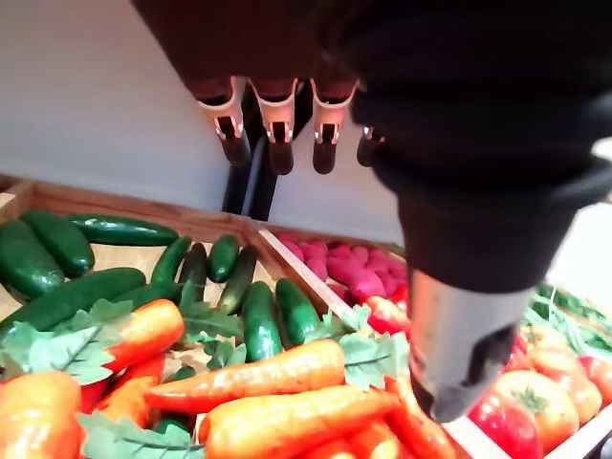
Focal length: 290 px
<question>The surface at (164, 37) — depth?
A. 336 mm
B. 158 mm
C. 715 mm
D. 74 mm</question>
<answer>D</answer>
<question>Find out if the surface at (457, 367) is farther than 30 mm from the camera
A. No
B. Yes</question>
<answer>B</answer>
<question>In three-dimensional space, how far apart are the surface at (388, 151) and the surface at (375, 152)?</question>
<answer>6 mm</answer>
